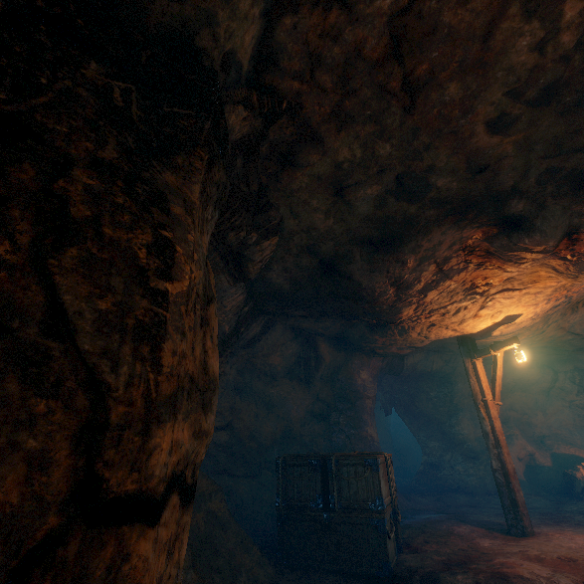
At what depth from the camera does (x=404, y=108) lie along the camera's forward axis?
354cm

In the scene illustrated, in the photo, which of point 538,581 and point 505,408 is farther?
point 505,408

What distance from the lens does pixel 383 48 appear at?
9.79 ft

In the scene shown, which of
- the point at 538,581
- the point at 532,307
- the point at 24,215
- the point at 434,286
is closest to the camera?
the point at 24,215

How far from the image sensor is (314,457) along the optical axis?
6.38 m

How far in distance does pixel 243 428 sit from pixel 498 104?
8.63 metres

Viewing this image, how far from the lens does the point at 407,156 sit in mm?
4119

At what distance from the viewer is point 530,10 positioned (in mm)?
2771

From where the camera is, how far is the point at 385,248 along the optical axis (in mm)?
5776

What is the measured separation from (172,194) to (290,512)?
642cm

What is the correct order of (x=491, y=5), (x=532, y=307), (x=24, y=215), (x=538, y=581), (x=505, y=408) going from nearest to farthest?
(x=24, y=215) < (x=491, y=5) < (x=538, y=581) < (x=532, y=307) < (x=505, y=408)

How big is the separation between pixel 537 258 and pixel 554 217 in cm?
78

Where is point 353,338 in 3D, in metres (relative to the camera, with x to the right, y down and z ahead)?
(1.98, 1.49, 10.28)

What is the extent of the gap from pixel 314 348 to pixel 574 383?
13679 mm

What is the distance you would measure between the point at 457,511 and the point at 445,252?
366 inches

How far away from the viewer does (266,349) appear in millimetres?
9487

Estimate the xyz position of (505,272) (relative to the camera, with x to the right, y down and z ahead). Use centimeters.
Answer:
(433, -41, 646)

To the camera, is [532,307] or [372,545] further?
[532,307]

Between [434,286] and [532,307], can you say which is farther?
[532,307]

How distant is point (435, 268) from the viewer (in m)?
6.11

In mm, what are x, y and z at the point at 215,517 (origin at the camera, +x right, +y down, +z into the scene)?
(-1236, 3626, 5226)

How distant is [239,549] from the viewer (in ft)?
16.5

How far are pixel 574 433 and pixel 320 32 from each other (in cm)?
2066
